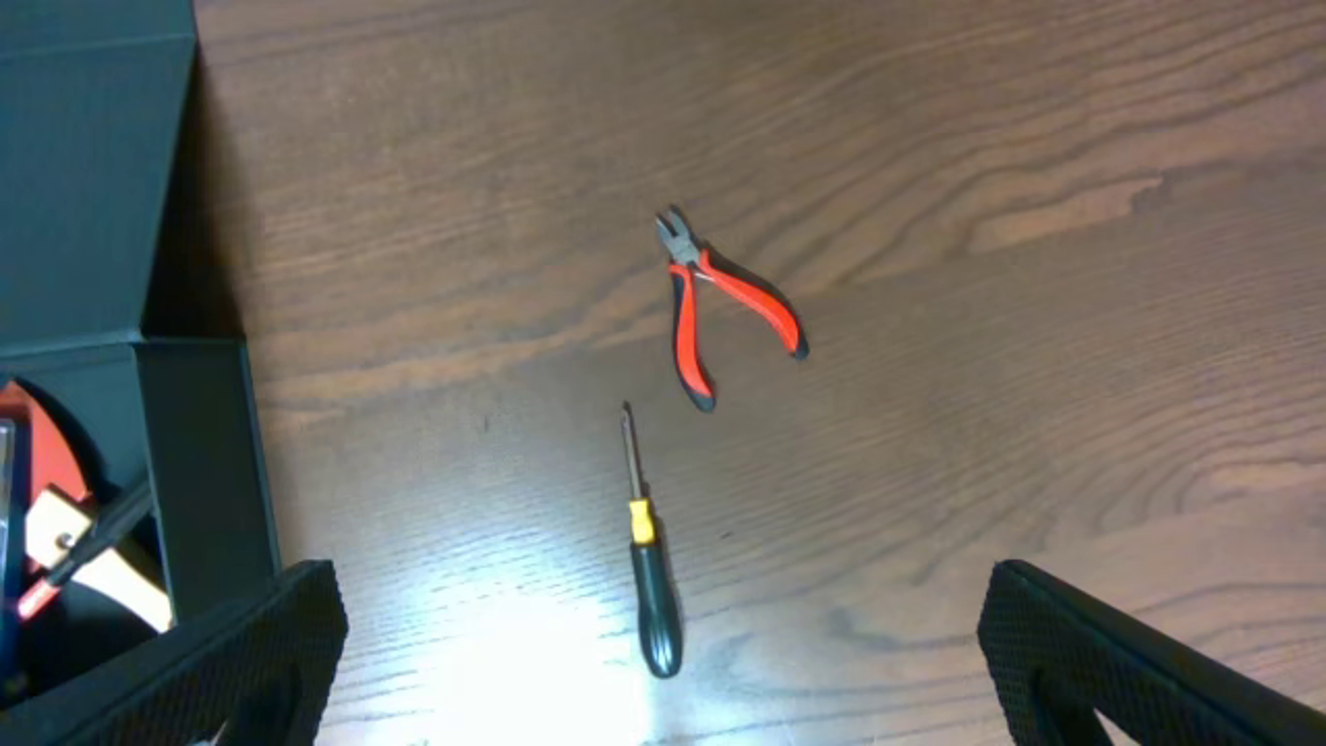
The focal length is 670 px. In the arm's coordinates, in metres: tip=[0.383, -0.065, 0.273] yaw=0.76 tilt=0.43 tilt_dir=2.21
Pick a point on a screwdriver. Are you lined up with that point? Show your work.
Screwdriver: pixel (659, 618)
Where the gripper would land: (631, 432)
Error right in the image ≈ 0.015 m
Error up in the image ≈ -0.101 m
Image right, in the arm's axes = (cos(yaw), sin(yaw)) = (cos(0.76), sin(0.76)) = (0.725, 0.689)
Image up, in the arm's axes = (-sin(yaw), cos(yaw)) = (-0.689, 0.725)
Move = error right × image right + error up × image up = 0.015 × (0.725, 0.689) + (-0.101) × (-0.689, 0.725) = (0.080, -0.063) m
New position = tip + move = (0.383, -0.065) + (0.080, -0.063) = (0.463, -0.128) m
Length of the move = √(0.080² + (-0.063)²) = 0.102 m
Lined up (within 0.02 m)? 0.102 ≥ 0.02, so no
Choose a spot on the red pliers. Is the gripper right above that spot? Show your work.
Red pliers: pixel (693, 260)
Where the gripper would land: (631, 432)
Error right in the image ≈ 0.032 m
Error up in the image ≈ 0.095 m
Image right, in the arm's axes = (cos(yaw), sin(yaw)) = (cos(0.76), sin(0.76)) = (0.725, 0.689)
Image up, in the arm's axes = (-sin(yaw), cos(yaw)) = (-0.689, 0.725)
Move = error right × image right + error up × image up = 0.032 × (0.725, 0.689) + 0.095 × (-0.689, 0.725) = (-0.042, 0.091) m
New position = tip + move = (0.383, -0.065) + (-0.042, 0.091) = (0.341, 0.026) m
Length of the move = √((-0.042)² + 0.091²) = 0.100 m
Lined up (within 0.02 m)? 0.100 ≥ 0.02, so no
